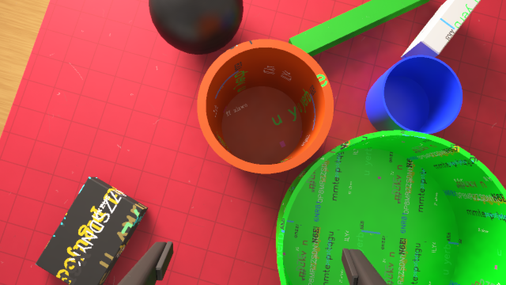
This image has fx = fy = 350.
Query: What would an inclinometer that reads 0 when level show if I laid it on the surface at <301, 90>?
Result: 88 deg.
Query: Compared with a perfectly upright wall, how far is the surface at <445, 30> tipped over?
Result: 90 deg.
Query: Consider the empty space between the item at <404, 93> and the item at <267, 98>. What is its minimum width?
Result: 0.045 meters.
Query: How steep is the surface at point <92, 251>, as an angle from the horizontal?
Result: 0 deg.
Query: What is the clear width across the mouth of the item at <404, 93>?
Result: 0.052 meters.
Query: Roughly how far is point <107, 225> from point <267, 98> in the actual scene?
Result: 0.152 meters.
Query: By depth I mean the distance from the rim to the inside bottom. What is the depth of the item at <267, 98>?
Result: 0.075 meters.
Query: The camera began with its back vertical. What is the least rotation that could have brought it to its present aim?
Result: 84 deg.
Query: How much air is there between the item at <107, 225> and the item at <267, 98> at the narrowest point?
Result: 0.071 meters.
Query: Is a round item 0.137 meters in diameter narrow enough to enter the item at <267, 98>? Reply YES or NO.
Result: NO.
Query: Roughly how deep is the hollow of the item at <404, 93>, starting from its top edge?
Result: 0.038 meters.
